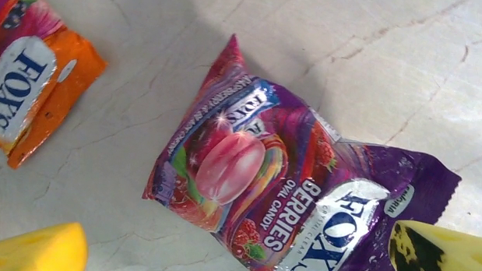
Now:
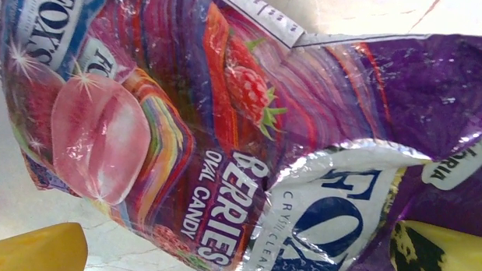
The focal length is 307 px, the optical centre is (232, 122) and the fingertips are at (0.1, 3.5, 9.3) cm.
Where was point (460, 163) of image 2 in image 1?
[399, 204]
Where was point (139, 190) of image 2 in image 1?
[245, 195]
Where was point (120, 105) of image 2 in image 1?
[252, 149]
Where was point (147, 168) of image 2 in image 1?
[252, 184]
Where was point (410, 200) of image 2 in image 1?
[379, 221]
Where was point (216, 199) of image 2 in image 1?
[283, 209]
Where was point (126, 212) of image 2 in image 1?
[228, 210]
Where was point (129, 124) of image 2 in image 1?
[252, 159]
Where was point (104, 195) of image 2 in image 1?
[219, 197]
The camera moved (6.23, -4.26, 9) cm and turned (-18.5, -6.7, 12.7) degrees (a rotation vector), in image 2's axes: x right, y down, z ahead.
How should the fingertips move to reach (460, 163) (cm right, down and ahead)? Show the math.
In image 1: (399, 204)
Lens distortion: small
Corrected for the turn = (399, 204) rotated by (18.5, 6.7, -12.7) degrees = (450, 61)
Parallax in y = 61 − 163 = -102 px
Pixels from centre = 61 − 122 = -61 px
Depth = (focal length × move down − pixels from centre × move ahead) ÷ parallax = (307 × (-4.26) − (-61) × 9) ÷ (-102) = (-1307.82 − (-549)) ÷ (-102) = -758.82 ÷ (-102) = 7.4 cm
Right of the camera = (x − centre x) × depth ÷ focal length = (460 − 232) × 7.4 ÷ 307 = 5.5 cm
Down from the camera = (y − centre y) × depth ÷ focal length = (163 − 122) × 7.4 ÷ 307 = 1.0 cm
Offset = (right, down, depth) − fingertips = (5.5, 1.0, 7.4) − (0.1, 3.5, 9.3) = (5.4, -2.5, -1.9) cm
Would the fingertips close on that exact spot? no
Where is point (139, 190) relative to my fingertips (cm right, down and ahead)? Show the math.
In image 1: (245, 195)
Lens distortion: small
Corrected for the turn = (245, 195) rotated by (18.5, 6.7, -12.7) degrees = (285, 87)
Parallax in x = 285 − 139 = 146 px
Pixels from centre = 285 − 232 = 53 px
Depth = (focal length × move right − pixels from centre × move ahead) ÷ parallax = (307 × 6.23 − 53 × 9) ÷ 146 = (1912.61 − 477) ÷ 146 = 1435.61 ÷ 146 = 9.8 cm
Right of the camera = (x − centre x) × depth ÷ focal length = (139 − 232) × 9.8 ÷ 307 = -3.0 cm
Down from the camera = (y − centre y) × depth ÷ focal length = (190 − 122) × 9.8 ÷ 307 = 2.2 cm
Offset = (right, down, depth) − fingertips = (-3.0, 2.2, 9.8) − (0.1, 3.5, 9.3) = (-3.1, -1.3, 0.5) cm
Would the fingertips close on that exact spot? maybe
